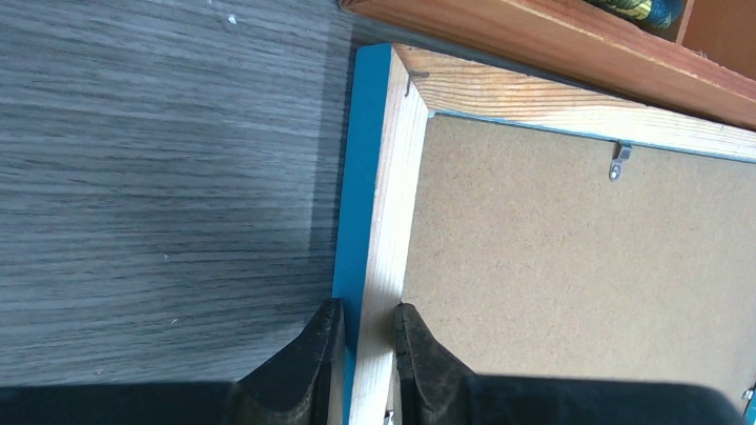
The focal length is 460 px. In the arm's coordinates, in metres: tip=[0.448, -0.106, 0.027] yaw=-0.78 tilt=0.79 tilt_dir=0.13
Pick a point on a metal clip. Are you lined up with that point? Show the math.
Metal clip: pixel (625, 149)
Going straight down, the gripper lands at: (365, 309)
Offset right in the image ≈ 0.125 m
Offset up in the image ≈ 0.048 m
Image right, in the arm's axes = (cos(yaw), sin(yaw)) = (cos(-0.78), sin(-0.78)) = (0.711, -0.703)
Image up, in the arm's axes = (-sin(yaw), cos(yaw)) = (0.703, 0.711)
Move = offset right · image right + offset up · image up = 0.125 · (0.711, -0.703) + 0.048 · (0.703, 0.711) = (0.123, -0.054) m
Target = tip + move = (0.448, -0.106) + (0.123, -0.054) = (0.571, -0.160) m
Distance to move = √(0.123² + (-0.054)²) = 0.134 m
Lined up (within 0.02 m)? 0.134 ≥ 0.02, so no
